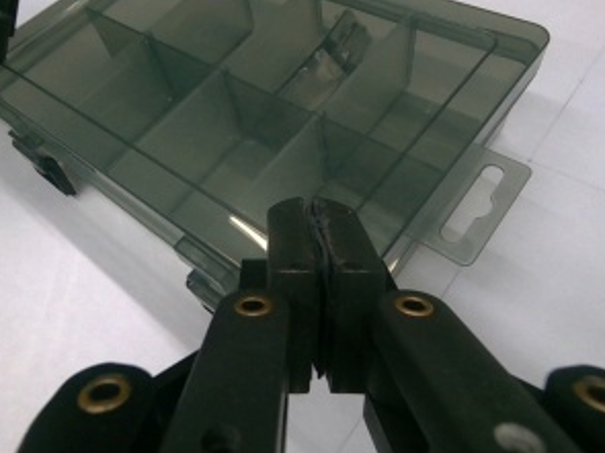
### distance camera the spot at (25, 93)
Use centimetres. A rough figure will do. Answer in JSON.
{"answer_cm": 18}

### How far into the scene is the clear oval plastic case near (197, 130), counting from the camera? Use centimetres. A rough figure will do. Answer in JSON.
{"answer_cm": null}

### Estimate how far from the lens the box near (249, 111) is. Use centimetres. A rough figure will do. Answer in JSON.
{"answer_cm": 19}

